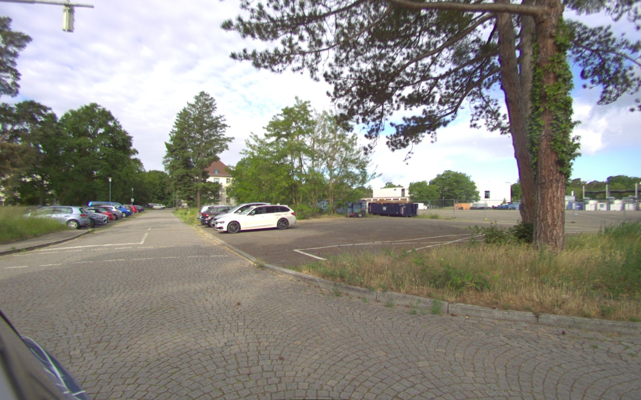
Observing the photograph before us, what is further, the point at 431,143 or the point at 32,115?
the point at 32,115

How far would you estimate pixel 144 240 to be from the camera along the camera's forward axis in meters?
15.9

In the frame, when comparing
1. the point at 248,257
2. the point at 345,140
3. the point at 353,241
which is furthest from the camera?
the point at 345,140

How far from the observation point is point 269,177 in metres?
26.5

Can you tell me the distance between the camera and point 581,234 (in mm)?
10205

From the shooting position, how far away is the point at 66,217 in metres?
20.6

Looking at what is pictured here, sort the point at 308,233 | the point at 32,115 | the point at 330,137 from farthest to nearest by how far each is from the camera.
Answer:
the point at 32,115 > the point at 330,137 > the point at 308,233

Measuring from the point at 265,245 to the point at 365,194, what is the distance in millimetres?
16311

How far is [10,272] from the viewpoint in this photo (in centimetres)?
805

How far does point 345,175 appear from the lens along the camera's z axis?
1159 inches

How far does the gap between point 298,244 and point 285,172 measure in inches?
547

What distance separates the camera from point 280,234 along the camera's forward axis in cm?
1771

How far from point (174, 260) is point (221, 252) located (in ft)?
7.79

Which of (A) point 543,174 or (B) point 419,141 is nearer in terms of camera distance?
(A) point 543,174

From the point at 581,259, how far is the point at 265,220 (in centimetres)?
1414

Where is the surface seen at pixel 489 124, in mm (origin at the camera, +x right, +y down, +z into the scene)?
(7848, -3237, 14989)

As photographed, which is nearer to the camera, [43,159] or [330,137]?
[330,137]

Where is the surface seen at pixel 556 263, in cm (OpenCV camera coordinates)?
(463, 120, 641)

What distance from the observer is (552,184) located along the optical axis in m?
8.05

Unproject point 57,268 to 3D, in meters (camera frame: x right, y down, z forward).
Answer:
(-6.57, 1.72, 8.48)

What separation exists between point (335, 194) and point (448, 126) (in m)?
17.8

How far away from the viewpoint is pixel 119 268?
8341 mm

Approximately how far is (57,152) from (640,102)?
91952 mm
